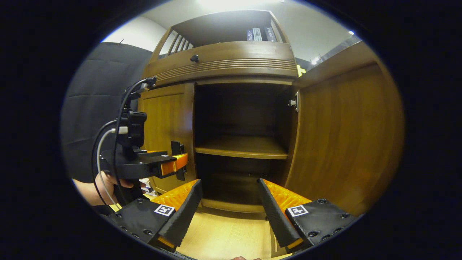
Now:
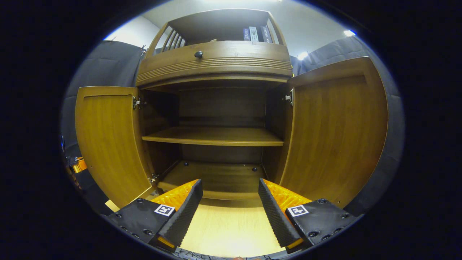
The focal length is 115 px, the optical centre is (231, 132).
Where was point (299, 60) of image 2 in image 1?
[312, 65]
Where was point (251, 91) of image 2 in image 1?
[260, 97]
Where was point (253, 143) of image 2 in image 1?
[251, 154]
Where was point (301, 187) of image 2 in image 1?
hidden
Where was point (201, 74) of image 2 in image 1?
[199, 79]
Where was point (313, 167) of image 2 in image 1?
[314, 188]
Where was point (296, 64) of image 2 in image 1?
[309, 68]
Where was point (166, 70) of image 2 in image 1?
[167, 76]
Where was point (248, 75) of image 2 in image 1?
[247, 78]
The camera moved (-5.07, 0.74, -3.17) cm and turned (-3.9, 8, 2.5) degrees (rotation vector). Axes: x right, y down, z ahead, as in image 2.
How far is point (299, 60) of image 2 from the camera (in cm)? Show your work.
Match in image 1: (312, 65)
Lens distortion: too large to triangulate
Depth ~ 90.2 cm
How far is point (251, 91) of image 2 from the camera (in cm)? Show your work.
Match in image 1: (260, 97)
Lens distortion: too large to triangulate
Depth ~ 59.6 cm
